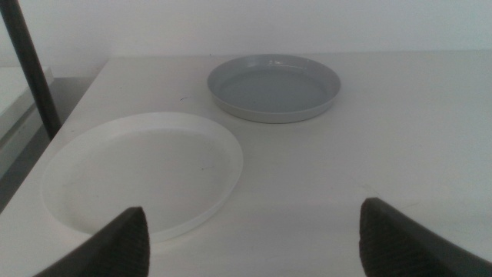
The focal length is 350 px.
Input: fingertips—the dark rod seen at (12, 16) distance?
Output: 39.2 cm
